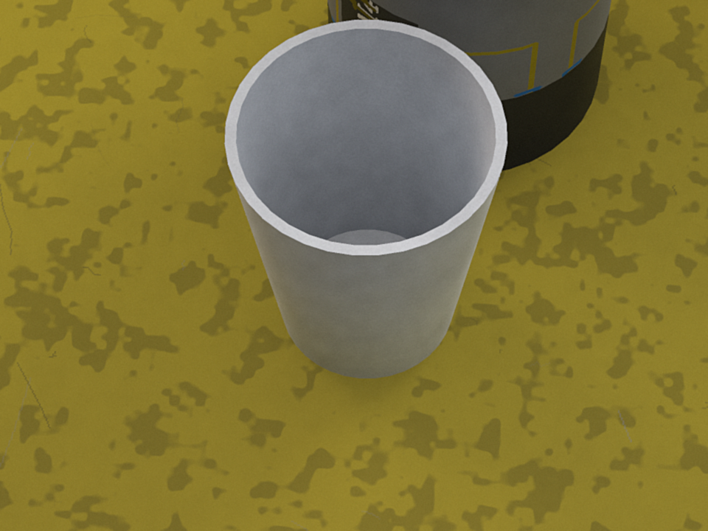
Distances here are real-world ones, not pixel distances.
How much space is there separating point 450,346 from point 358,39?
0.342 ft

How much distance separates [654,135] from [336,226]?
0.11m

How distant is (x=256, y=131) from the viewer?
1.817ft

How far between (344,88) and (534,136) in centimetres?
8.2

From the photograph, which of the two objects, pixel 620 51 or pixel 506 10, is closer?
pixel 506 10

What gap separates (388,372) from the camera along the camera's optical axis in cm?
59.7

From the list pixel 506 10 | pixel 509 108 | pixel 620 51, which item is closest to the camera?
pixel 506 10

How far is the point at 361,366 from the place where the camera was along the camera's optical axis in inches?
23.26

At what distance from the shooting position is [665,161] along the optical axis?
638 mm

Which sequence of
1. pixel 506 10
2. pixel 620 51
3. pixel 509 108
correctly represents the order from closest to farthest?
1. pixel 506 10
2. pixel 509 108
3. pixel 620 51

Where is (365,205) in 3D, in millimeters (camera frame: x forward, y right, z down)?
(612, 3, -18)

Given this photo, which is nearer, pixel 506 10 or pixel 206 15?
pixel 506 10

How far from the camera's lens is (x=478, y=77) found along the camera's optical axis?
21.36 inches

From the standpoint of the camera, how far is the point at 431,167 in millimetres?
587

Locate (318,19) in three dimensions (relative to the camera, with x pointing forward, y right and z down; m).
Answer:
(0.667, -0.012, -0.081)

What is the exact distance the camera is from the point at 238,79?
2.150ft

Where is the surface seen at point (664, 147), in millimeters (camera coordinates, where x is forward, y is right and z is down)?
(641, 99, -38)

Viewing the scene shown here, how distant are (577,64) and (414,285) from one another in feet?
0.35

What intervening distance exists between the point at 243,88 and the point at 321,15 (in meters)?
0.13

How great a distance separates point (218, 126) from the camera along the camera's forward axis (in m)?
0.65

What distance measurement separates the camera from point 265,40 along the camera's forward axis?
26.11 inches

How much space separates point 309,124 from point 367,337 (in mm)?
63
